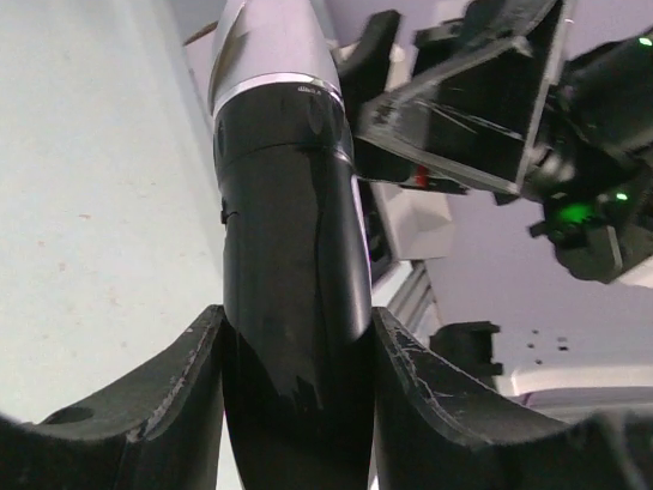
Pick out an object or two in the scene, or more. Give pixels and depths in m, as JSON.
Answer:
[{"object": "clipper", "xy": [294, 264], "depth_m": 0.123}]

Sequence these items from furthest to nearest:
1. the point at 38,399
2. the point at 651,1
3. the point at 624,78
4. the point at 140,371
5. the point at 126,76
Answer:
the point at 651,1 > the point at 126,76 > the point at 624,78 > the point at 38,399 > the point at 140,371

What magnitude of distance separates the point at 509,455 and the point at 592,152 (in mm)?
323

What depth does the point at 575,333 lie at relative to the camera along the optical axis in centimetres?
52.4

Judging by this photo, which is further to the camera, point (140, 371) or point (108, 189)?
point (108, 189)

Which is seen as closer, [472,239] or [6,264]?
[6,264]

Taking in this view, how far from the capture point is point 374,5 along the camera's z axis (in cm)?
78.6

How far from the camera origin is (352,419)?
0.12 meters

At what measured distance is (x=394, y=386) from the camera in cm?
9.5

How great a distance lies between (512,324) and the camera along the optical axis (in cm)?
85.6

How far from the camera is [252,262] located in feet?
0.41

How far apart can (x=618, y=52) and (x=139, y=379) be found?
1.008 feet

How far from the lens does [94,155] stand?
0.33 metres

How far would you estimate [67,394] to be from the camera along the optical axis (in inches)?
11.01

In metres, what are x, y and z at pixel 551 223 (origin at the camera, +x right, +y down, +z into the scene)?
(0.154, -0.015, 0.358)

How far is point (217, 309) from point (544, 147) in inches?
9.67

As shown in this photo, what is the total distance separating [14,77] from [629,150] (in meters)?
0.36

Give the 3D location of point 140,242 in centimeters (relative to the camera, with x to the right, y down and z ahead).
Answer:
(-12.9, -0.2, 35.3)
